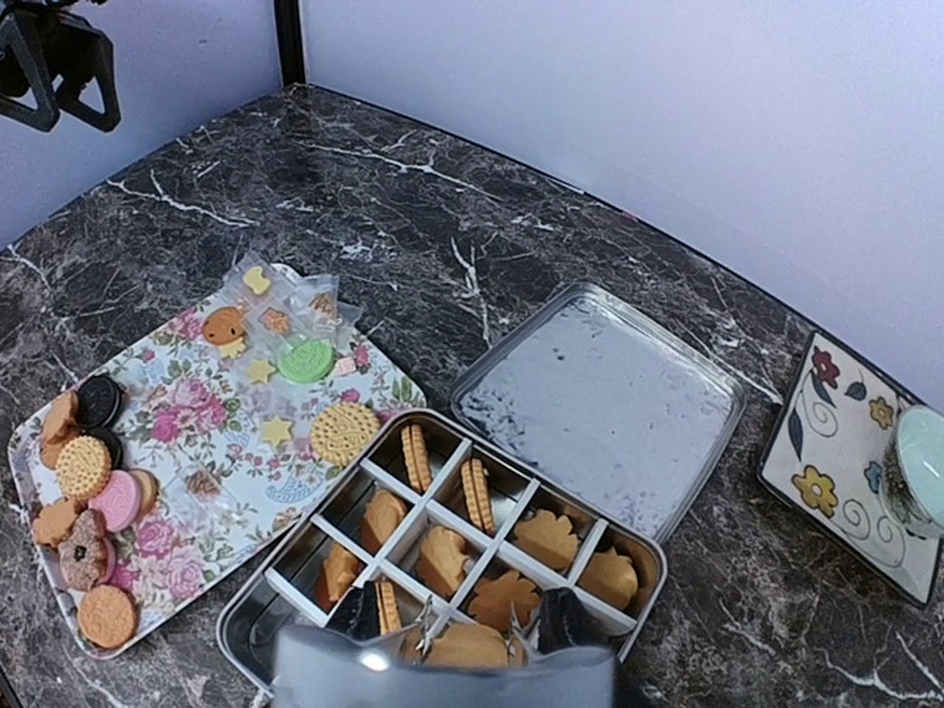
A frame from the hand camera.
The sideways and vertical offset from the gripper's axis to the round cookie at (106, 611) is 222 mm left and 160 mm down.
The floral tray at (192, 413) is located 315 mm from the end effector's fingertips.
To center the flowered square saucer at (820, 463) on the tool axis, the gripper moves 299 mm right and 139 mm down.
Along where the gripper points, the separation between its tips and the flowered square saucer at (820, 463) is 205 mm.
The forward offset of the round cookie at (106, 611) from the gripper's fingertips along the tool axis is 81 mm.
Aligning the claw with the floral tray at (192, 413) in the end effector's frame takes 199 mm left and 98 mm down.
